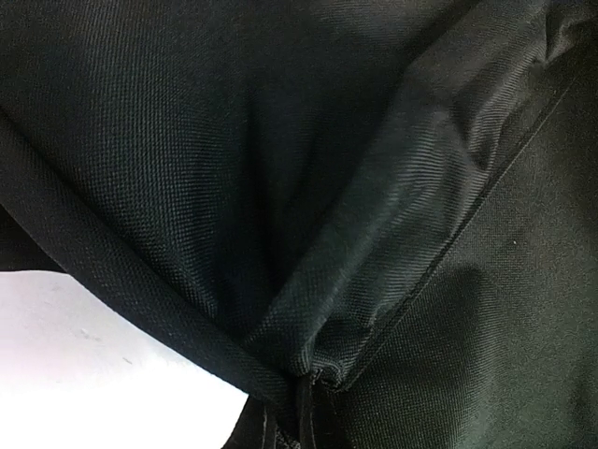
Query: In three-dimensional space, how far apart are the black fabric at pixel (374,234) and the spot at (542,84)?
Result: 0.167 m
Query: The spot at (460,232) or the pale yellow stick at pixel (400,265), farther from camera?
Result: no pale yellow stick in view
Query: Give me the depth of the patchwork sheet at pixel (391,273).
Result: no patchwork sheet in this image
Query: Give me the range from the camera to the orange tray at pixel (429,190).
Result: orange tray not visible
